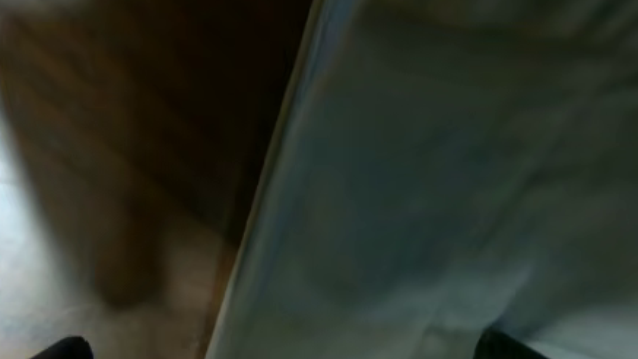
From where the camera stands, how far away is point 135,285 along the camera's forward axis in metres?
0.104

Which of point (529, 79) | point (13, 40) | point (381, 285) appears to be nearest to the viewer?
point (13, 40)

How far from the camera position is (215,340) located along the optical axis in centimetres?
11.7

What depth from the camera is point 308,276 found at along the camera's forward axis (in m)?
0.111

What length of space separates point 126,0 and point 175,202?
0.039 meters

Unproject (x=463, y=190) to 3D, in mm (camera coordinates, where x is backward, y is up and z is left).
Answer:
(-107, -3, -32)

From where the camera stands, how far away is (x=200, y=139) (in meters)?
0.090

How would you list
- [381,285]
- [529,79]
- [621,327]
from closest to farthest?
[529,79] < [381,285] < [621,327]

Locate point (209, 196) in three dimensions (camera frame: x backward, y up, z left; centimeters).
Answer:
(-9.7, -0.3, 2.3)

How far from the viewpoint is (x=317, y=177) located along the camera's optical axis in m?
0.098

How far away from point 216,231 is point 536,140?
2.81 inches

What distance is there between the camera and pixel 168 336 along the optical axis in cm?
11.4

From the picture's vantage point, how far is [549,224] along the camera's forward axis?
4.64 inches

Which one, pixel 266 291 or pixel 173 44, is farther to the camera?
pixel 266 291

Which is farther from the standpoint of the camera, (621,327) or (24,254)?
(621,327)

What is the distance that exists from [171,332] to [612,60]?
0.372 feet

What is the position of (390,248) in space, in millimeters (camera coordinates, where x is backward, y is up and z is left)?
(-112, -16, -16)

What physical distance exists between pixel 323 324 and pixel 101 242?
0.058m

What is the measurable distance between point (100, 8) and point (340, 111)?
4.6 cm

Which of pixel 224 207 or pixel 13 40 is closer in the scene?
pixel 13 40

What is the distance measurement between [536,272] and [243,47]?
0.308 ft

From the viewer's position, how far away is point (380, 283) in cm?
11.7

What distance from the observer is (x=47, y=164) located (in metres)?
0.085
